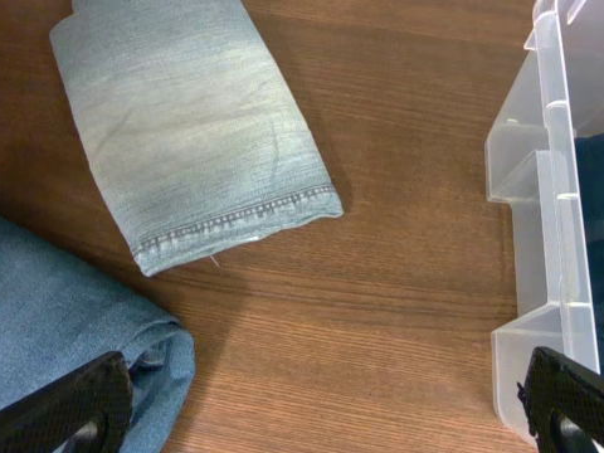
Query: Are my fingertips within 14 centimetres of the light denim at (212, 178)? Return a boolean.
Result: False
Query: Compute the depth of the blue garment at (30, 313) in camera coordinates. Report lengths in centimeters.
Result: 24.7 centimetres.
Query: Do we move right or left to line up with the blue garment at (30, 313)?
Result: Left.
